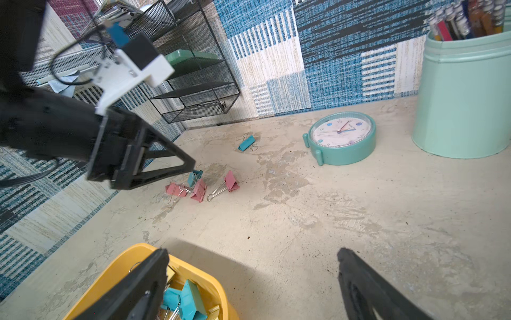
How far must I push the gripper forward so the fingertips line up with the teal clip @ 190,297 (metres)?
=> 0.068 m
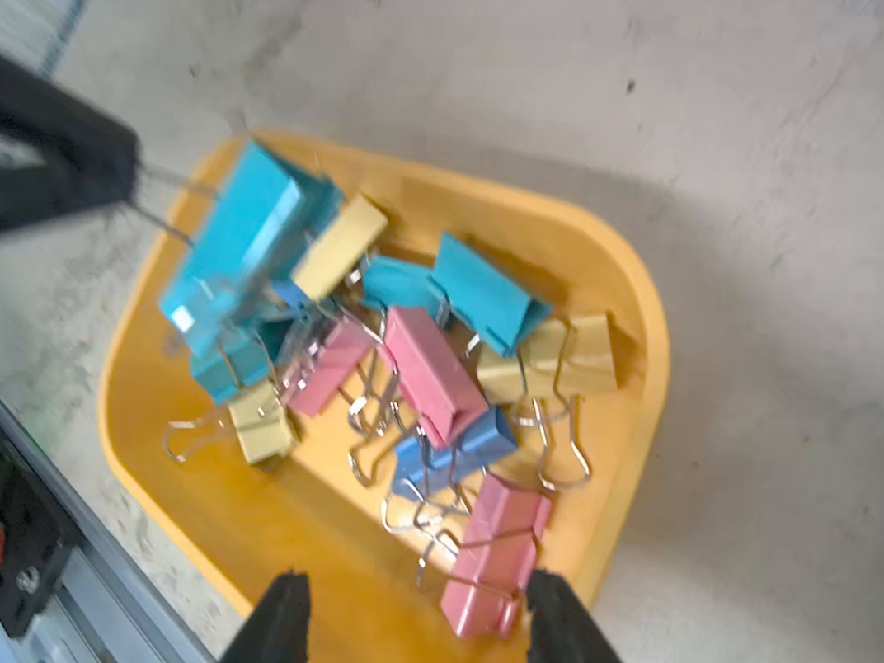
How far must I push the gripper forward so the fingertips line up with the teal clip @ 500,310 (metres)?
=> 0.129 m
